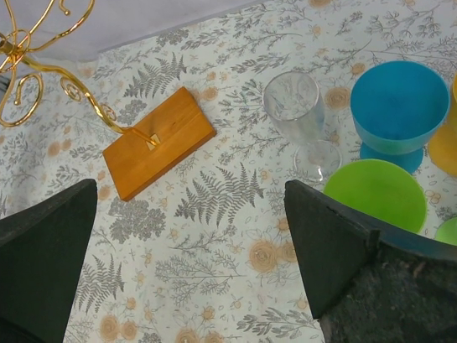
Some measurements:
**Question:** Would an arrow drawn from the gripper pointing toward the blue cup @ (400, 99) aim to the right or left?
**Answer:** Right.

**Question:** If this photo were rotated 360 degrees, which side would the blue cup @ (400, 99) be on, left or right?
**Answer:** Right.

